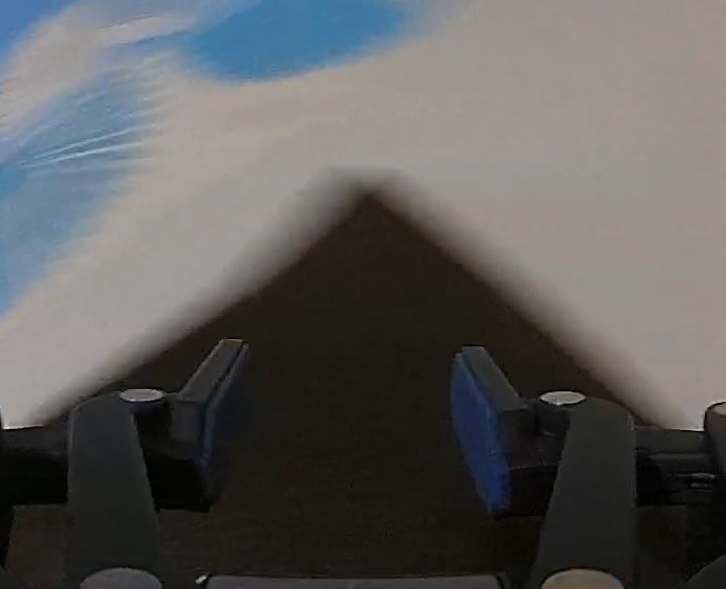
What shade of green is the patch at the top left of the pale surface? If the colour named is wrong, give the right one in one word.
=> Blue
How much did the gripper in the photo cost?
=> Can't tell from the photo.
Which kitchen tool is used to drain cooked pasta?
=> A colander
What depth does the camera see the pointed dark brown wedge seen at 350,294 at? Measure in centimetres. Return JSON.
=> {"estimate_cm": 38.0}
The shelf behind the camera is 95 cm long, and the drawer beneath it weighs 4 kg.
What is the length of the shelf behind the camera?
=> 95 cm
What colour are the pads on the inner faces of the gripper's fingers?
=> The pads are blue.
